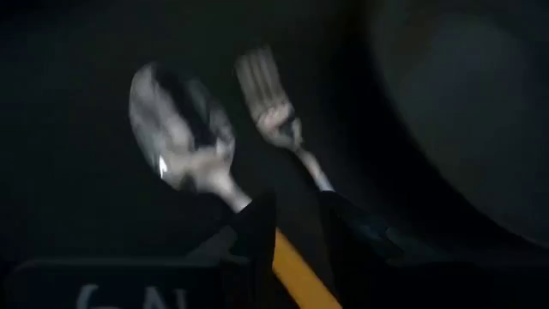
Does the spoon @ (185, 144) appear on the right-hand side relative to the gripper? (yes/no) no
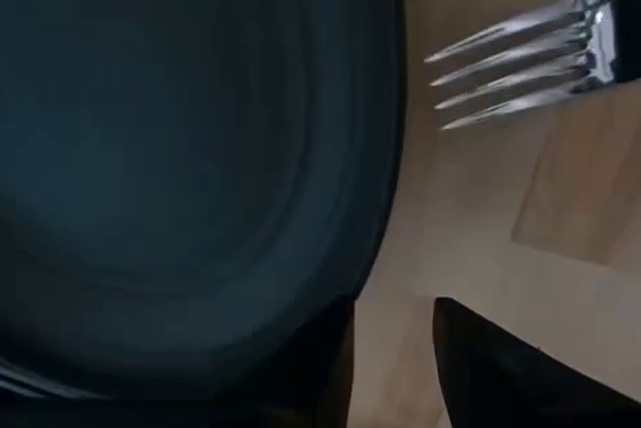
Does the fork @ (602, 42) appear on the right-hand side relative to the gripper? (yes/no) yes
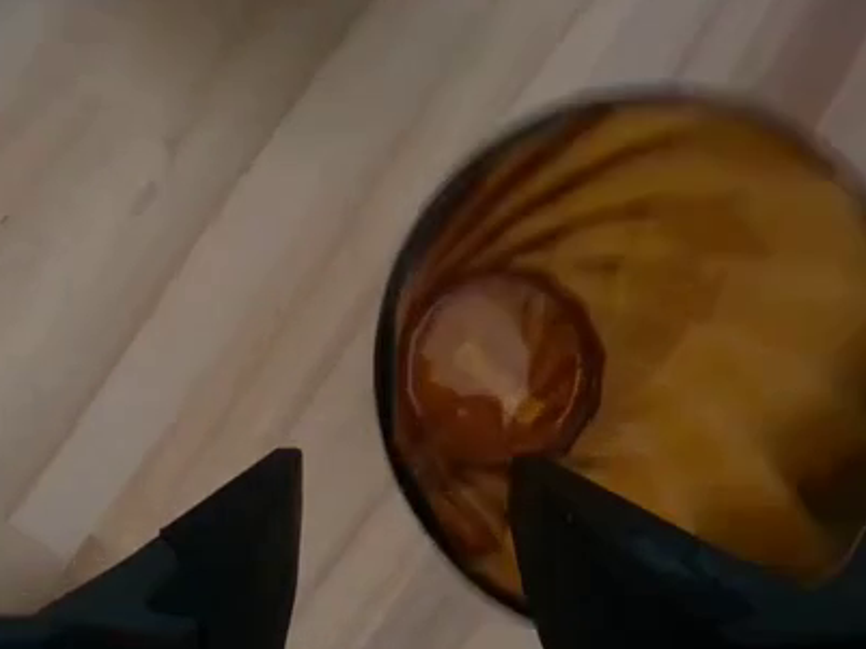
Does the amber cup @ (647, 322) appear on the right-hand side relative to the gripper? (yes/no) yes
